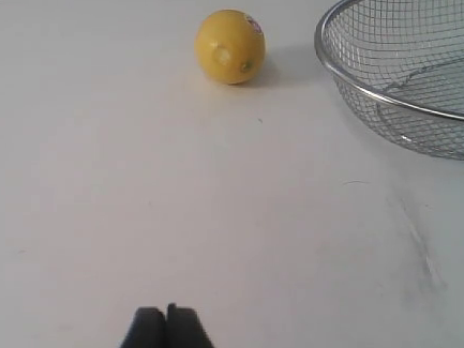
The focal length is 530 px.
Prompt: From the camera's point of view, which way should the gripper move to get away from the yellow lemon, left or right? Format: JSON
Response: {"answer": "left"}

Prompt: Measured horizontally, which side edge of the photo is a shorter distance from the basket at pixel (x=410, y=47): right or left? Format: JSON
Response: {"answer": "right"}

